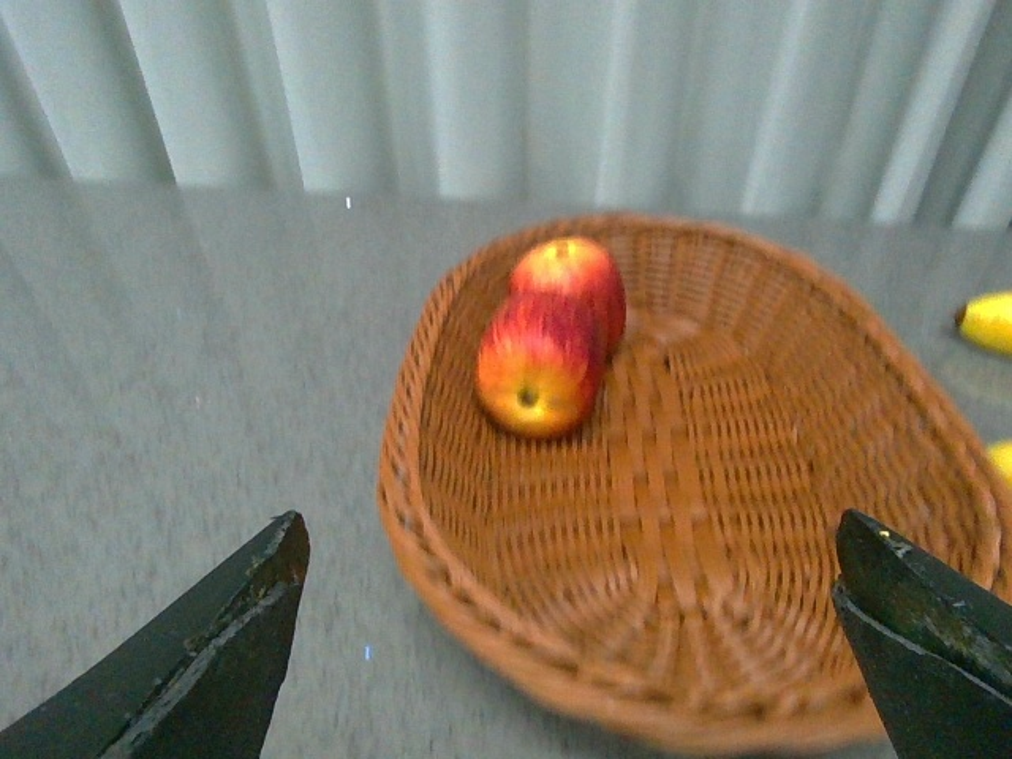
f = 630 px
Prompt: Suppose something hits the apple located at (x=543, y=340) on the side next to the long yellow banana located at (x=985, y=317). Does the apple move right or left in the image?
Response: left

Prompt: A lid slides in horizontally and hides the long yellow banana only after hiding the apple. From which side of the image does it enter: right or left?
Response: left

